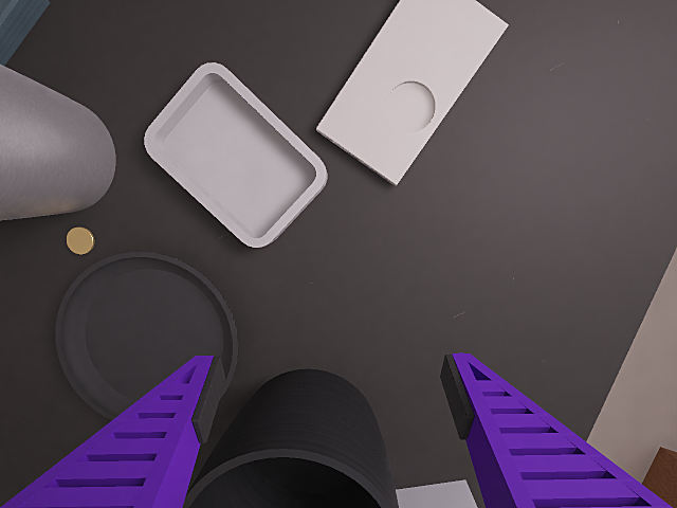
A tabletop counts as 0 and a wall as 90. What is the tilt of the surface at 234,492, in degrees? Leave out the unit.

85

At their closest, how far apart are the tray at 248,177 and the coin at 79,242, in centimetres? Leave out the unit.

8

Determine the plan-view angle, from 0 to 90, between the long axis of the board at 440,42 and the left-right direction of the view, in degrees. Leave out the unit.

55

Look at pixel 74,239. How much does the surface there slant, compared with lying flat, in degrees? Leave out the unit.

0

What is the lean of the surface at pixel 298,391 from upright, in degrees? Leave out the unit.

4

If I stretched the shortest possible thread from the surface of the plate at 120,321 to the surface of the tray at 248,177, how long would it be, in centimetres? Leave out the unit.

4

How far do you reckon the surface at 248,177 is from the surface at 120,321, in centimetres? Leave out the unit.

15

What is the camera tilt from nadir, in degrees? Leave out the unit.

7

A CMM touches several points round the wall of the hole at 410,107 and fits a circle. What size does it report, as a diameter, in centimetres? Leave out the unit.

3

